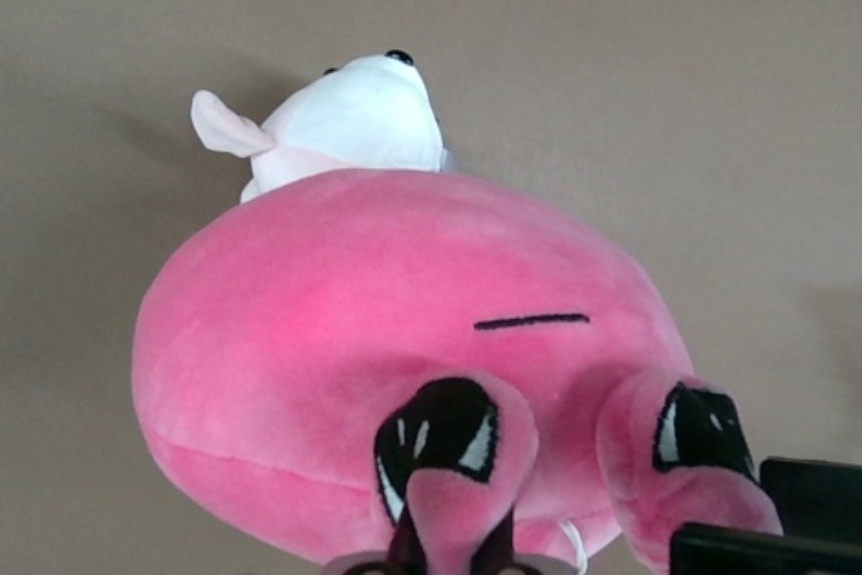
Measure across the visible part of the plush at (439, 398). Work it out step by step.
Physical size ≈ 13.2 cm
Opposite edges: (209, 508), (658, 294)
Size in pixels = √((658 - 209)² + (508 - 294)²) = 497 px
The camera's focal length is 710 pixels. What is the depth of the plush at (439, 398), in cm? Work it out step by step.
Distance from the camera = focal length × physical size / size in pixels = 710 × 13.2 / 497 = 18.9 cm
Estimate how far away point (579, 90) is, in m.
0.57
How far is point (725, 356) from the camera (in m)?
0.67
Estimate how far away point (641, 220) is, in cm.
61.2
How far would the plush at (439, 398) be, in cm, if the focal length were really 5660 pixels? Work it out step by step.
Distance from the camera = focal length × physical size / size in pixels = 5660 × 13.2 / 497 = 150.3 cm
